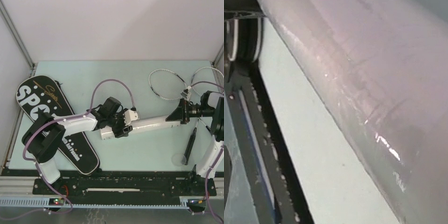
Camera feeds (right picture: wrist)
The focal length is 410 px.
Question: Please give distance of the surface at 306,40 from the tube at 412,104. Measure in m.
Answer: 0.077 m or so.

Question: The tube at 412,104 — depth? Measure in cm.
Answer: Somewhere near 12.3 cm.

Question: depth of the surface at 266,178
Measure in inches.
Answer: I'd estimate 20.0 in.

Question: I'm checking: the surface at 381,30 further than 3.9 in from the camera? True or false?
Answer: True.

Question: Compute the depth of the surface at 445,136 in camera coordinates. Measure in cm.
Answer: Maybe 11.0 cm.

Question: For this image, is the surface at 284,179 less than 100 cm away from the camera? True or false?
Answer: True.

